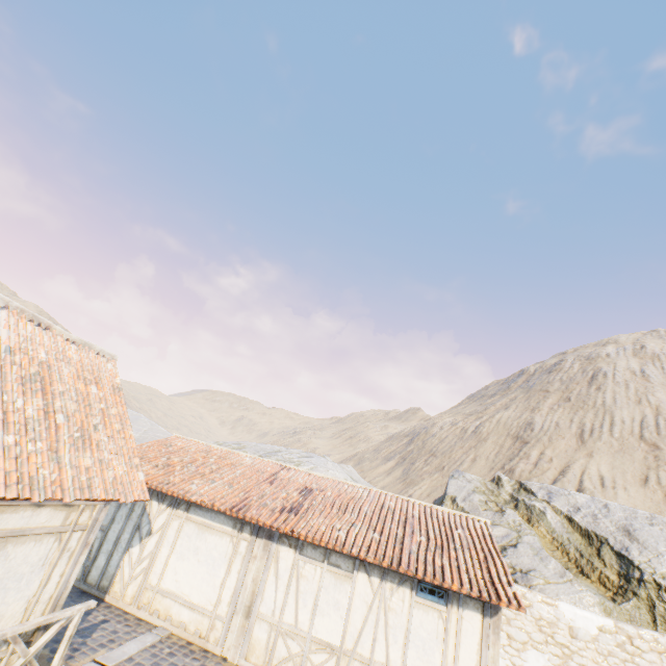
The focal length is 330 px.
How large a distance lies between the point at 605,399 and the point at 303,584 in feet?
183

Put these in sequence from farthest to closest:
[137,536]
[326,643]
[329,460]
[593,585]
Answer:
[329,460] → [593,585] → [137,536] → [326,643]

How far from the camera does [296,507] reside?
30.8 feet

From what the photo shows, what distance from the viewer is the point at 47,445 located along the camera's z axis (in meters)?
5.97

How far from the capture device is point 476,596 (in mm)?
6961

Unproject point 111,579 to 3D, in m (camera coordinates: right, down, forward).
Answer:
(-6.15, 6.84, 9.26)

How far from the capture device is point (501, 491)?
61.7 feet

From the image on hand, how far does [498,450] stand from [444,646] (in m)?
44.5

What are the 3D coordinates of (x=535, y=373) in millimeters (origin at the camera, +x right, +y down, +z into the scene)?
(44788, 8866, 73688)

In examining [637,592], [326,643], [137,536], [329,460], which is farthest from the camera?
[329,460]

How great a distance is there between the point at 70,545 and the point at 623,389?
63867 mm

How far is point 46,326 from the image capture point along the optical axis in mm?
7773

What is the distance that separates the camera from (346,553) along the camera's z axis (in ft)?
25.4

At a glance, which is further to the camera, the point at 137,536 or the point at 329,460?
the point at 329,460

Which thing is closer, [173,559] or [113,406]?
[113,406]

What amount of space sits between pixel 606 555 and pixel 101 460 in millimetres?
17666

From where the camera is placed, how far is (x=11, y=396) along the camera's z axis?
5883mm

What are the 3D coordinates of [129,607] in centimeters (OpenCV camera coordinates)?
(-539, 727, 883)

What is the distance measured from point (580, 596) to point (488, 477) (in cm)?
3258

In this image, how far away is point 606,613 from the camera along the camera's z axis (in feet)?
35.3

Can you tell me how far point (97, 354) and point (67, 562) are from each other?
490 cm

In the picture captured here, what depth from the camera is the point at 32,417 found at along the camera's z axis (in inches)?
239

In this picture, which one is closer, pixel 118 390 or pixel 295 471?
pixel 118 390
